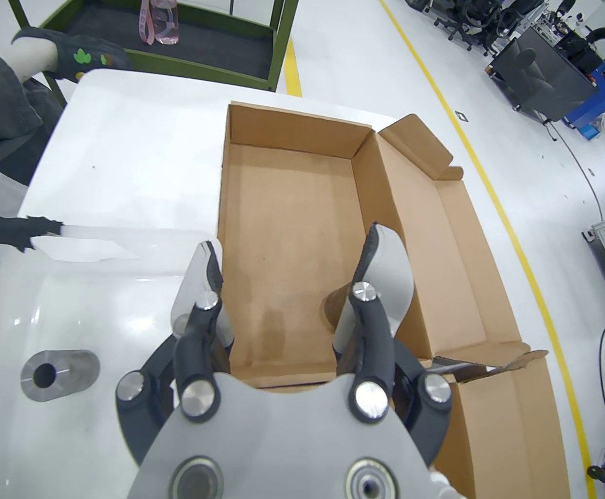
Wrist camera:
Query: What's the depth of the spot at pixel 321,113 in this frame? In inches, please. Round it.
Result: 17 inches
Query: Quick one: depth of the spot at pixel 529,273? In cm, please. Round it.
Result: 142 centimeters
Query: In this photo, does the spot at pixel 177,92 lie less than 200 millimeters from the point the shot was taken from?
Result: No
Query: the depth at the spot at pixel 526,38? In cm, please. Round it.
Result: 225 centimeters
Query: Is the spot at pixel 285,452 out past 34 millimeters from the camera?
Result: Yes
